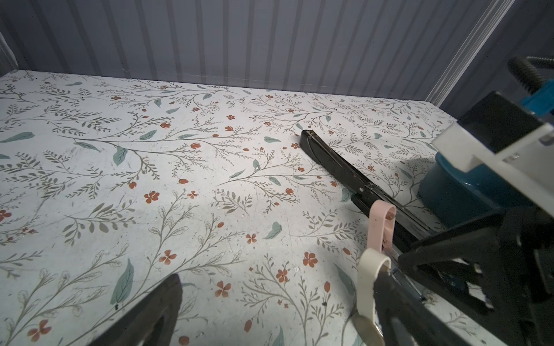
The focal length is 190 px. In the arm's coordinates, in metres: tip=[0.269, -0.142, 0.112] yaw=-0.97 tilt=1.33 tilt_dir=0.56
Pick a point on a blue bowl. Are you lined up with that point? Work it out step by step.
Blue bowl: at (455, 192)
Going straight down, the gripper lands at: (255, 338)
Gap right in the picture ≈ 0.246 m
Gap up in the picture ≈ 0.138 m
Picture right, in the arm's axes = (cos(yaw), sin(yaw)) = (cos(-0.97), sin(-0.97)) = (0.565, -0.825)
Picture up, in the arm's axes = (-sin(yaw), cos(yaw)) = (0.825, 0.565)
Move = gap right × picture right + gap up × picture up = 0.246 × (0.565, -0.825) + 0.138 × (0.825, 0.565) = (0.253, -0.125) m
Target = tip + move = (0.269, -0.142) + (0.253, -0.125) = (0.522, -0.267) m
Length of the move = √(0.253² + (-0.125)²) = 0.282 m
Lined up (within 0.02 m)? 0.282 ≥ 0.02, so no
